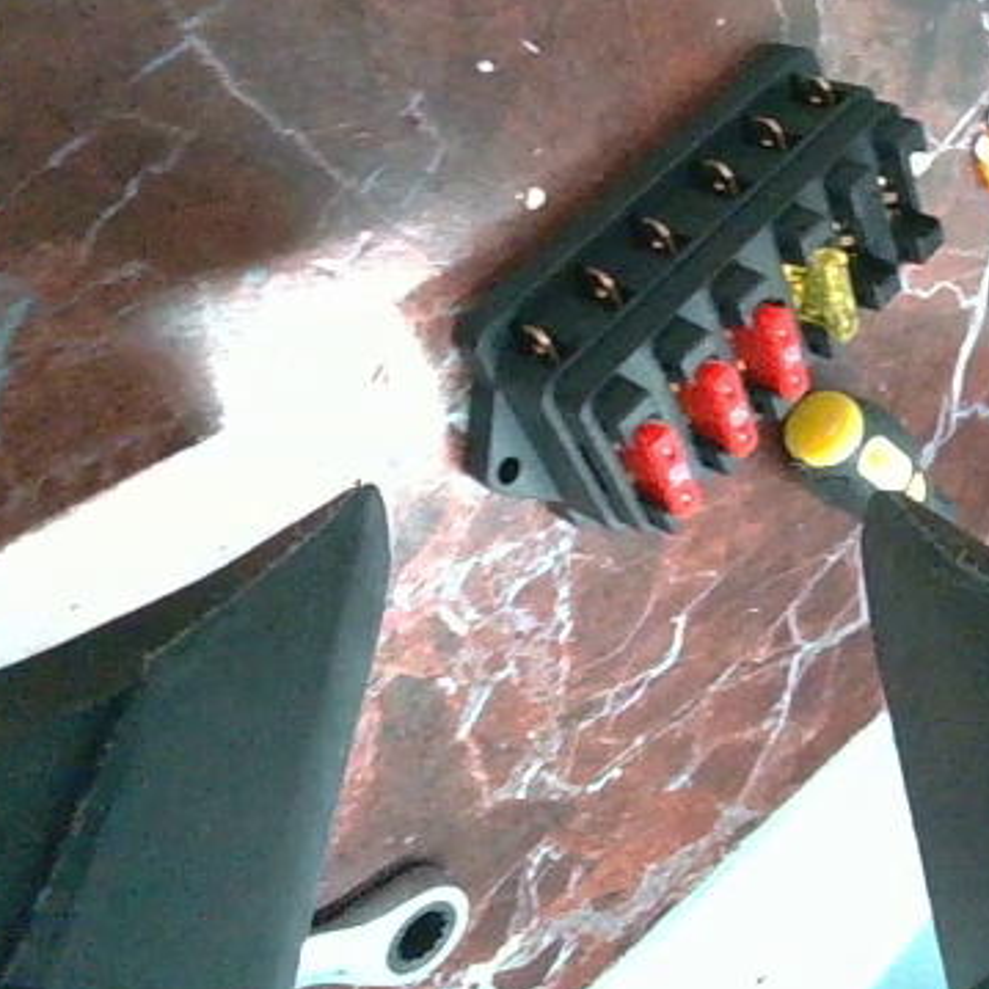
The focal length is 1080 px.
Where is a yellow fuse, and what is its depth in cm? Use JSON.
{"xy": [825, 301], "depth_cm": 19.9}
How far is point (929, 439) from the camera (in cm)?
30.8
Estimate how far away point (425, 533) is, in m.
0.191
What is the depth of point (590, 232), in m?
0.188
